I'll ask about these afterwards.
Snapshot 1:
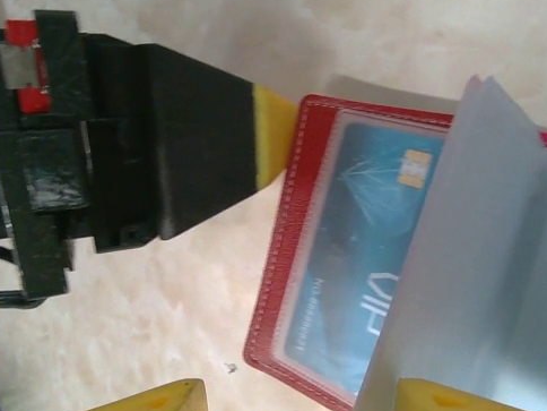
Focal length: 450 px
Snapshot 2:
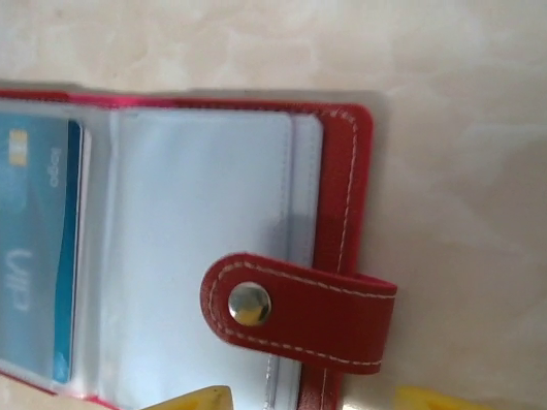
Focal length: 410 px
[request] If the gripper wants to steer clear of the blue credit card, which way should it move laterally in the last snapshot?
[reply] Right
